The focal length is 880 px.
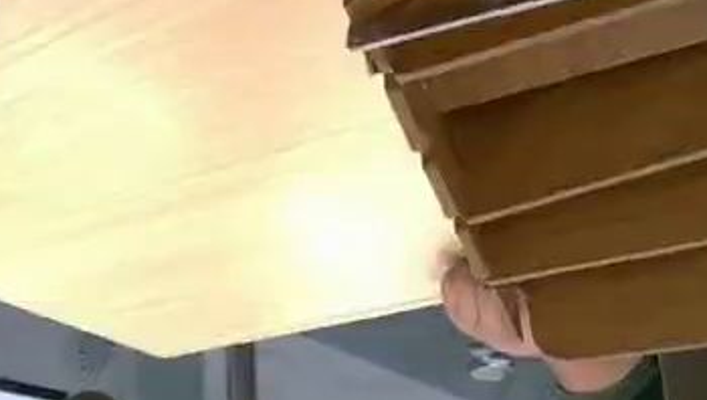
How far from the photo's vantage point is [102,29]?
0.326 meters

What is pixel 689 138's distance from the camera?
0.725 ft

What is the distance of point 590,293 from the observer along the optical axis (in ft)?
0.894

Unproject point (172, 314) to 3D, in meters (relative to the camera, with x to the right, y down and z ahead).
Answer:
(-0.137, 0.086, 0.641)

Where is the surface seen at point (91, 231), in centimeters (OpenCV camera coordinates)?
(-15.3, 1.8, 49.4)

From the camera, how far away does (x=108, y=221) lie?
0.484 metres

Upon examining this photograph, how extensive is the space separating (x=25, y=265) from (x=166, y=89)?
0.228 meters

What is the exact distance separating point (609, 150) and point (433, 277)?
38.6 cm

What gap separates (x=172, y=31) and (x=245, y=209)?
16.9 centimetres

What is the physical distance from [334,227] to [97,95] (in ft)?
0.625

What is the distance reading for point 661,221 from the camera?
24.4cm

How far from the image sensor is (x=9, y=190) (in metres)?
0.439

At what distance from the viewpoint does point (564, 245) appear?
0.819 ft

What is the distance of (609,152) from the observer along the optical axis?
9.01 inches

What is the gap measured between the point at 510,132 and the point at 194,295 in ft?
1.324

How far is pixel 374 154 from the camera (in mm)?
438

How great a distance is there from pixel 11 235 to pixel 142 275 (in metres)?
0.100

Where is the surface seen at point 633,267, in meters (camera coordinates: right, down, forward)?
(0.081, 0.020, 0.271)
